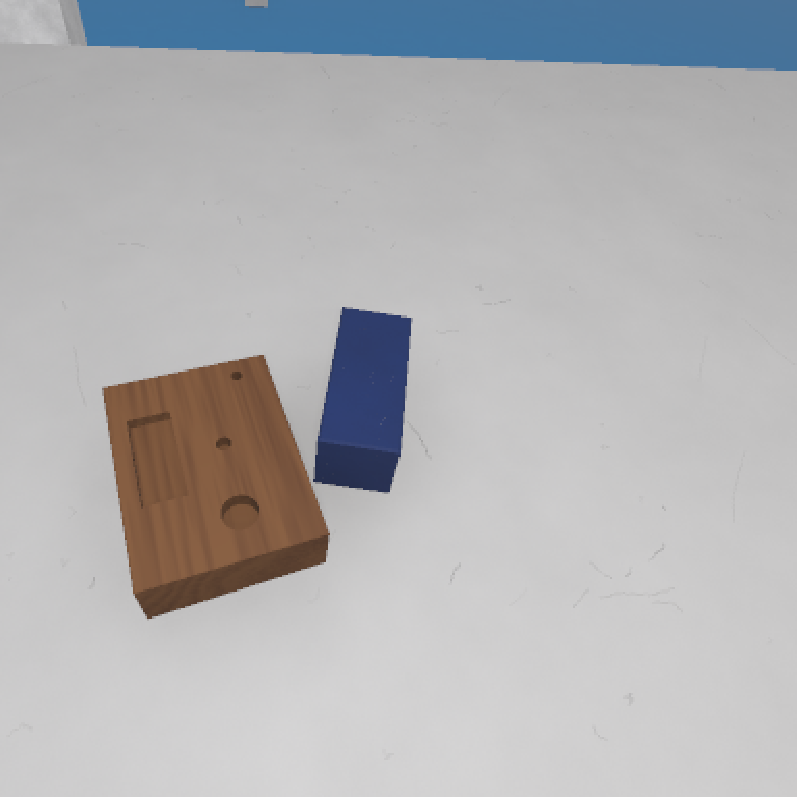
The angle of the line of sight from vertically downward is 39 degrees.
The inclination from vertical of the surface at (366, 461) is 0 degrees.
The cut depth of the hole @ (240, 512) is 7mm.
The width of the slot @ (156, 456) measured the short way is 17mm.
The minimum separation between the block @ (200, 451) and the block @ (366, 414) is 7mm.
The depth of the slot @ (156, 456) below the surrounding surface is 5mm.
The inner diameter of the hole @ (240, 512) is 14mm.
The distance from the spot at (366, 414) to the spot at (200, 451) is 66mm.
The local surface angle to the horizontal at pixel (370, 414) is 0 degrees.
